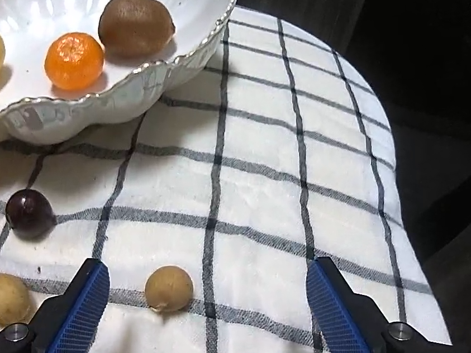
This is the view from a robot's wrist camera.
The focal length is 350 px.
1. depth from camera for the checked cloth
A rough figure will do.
0.23 metres
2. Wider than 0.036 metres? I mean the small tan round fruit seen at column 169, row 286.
No
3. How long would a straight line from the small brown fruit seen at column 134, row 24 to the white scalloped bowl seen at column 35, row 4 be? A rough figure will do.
0.16 metres
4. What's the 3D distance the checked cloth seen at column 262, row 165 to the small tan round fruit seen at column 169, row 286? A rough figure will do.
0.11 metres
